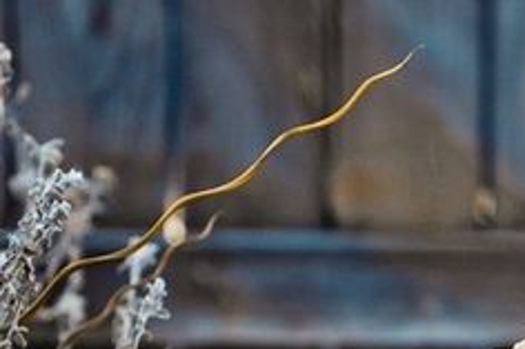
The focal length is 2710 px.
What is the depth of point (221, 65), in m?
1.436
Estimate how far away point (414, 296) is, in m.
1.430
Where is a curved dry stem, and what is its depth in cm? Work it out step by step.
Location: (210, 192)
Endpoints: (18, 321), (414, 50)
Span in pixels = √((414 − 18)² + (321 − 50)²) = 480 px
True span ≈ 16.4 cm
Depth = focal length × true span ÷ span in pixels = 2710 × 16.4 ÷ 480 = 92.6 cm
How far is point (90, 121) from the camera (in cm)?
143.6
